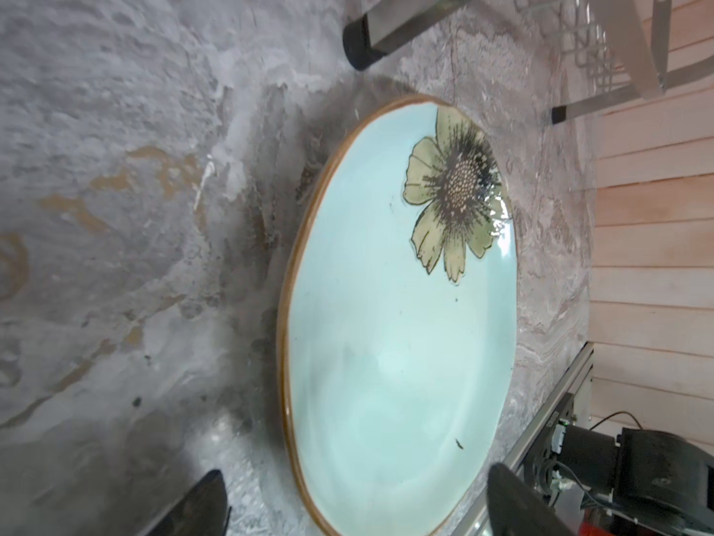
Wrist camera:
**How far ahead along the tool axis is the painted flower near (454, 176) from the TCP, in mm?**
roughly 111 mm

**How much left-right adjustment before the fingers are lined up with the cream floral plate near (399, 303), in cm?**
2.0 cm right

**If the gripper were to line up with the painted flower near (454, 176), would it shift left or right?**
right

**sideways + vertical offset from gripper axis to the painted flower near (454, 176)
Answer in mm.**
49 mm right, 64 mm up

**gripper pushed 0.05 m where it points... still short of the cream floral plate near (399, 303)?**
yes

